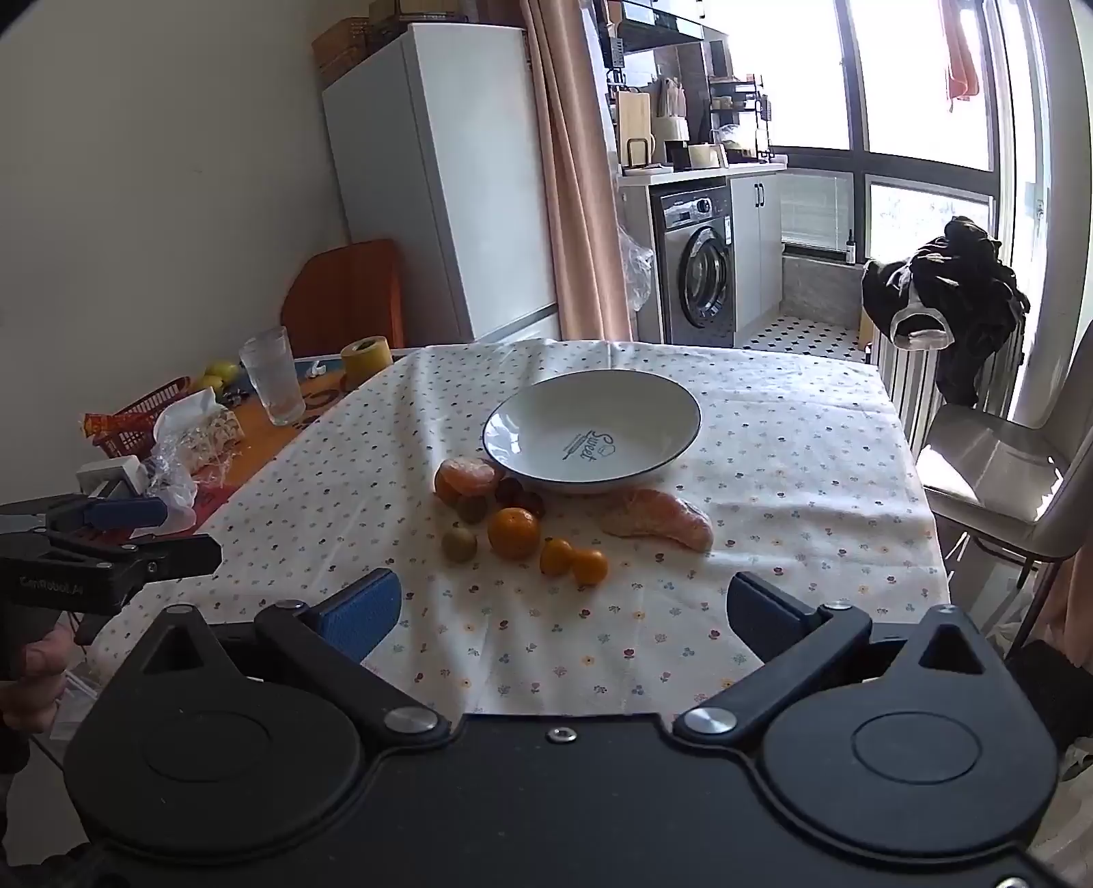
How much jaw opening does the small orange located at (514, 529) require?
Answer: About 0.04 metres.
How far back from the lens is the small orange located at (514, 529)?
Answer: About 0.38 metres.
Any idea how far the small orange located at (514, 529) is from the white bowl located at (593, 429)?
Answer: About 0.18 metres.
How far does the yellow tape roll lie from the point of view of this shot?
Answer: About 0.75 metres.
